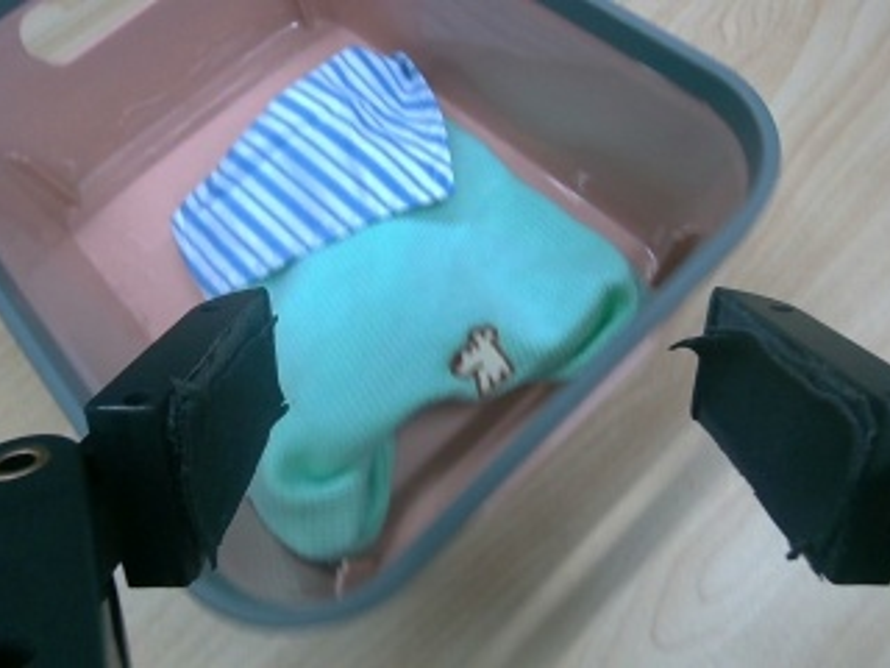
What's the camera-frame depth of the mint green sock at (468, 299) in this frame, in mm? 213
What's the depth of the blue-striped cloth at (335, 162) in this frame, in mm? 234
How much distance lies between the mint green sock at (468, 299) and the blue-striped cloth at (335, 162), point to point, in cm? 7.7
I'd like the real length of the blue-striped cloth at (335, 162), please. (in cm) 11.9
